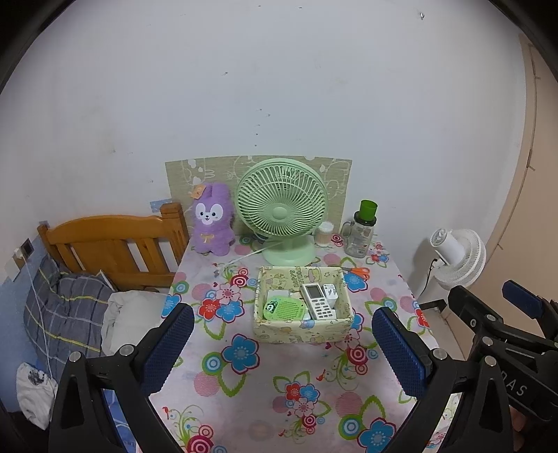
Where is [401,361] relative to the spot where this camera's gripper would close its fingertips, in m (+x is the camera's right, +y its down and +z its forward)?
(0.052, 0.016, -0.059)

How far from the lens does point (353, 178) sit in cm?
67.0

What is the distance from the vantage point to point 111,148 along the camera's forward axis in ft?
1.65

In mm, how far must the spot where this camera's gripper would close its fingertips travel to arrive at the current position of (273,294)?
392

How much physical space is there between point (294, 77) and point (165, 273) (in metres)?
0.86

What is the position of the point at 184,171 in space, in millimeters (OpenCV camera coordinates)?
(-310, -229, 607)

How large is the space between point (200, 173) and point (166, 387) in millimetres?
601

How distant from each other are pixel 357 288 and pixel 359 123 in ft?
1.64

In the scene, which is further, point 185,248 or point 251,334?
point 185,248

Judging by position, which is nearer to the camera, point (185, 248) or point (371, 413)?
point (371, 413)

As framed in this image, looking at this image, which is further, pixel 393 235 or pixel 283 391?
pixel 393 235

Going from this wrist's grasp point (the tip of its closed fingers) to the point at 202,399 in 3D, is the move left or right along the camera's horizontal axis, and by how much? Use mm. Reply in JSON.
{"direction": "left", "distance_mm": 158}

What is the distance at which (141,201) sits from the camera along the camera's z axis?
0.64 metres

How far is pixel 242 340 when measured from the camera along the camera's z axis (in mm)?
446

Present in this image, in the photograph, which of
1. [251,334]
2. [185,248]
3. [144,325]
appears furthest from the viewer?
[185,248]

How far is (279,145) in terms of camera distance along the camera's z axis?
1.933 ft

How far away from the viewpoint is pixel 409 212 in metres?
0.77

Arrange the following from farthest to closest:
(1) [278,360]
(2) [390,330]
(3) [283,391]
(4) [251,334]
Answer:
1. (4) [251,334]
2. (1) [278,360]
3. (3) [283,391]
4. (2) [390,330]

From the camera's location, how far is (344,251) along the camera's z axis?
2.329 ft

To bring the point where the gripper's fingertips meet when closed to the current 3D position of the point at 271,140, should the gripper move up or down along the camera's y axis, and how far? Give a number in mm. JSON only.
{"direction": "up", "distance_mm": 337}

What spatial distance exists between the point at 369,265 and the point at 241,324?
43.5cm

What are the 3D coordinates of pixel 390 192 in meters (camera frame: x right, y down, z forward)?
(0.402, -0.191, 0.707)

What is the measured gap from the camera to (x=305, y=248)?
685mm

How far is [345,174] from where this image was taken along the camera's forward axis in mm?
659

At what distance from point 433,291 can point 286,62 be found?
1554 mm

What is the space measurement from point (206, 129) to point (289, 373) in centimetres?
66.4

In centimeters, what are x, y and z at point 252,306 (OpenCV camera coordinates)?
(-7.4, 16.0, 52.4)
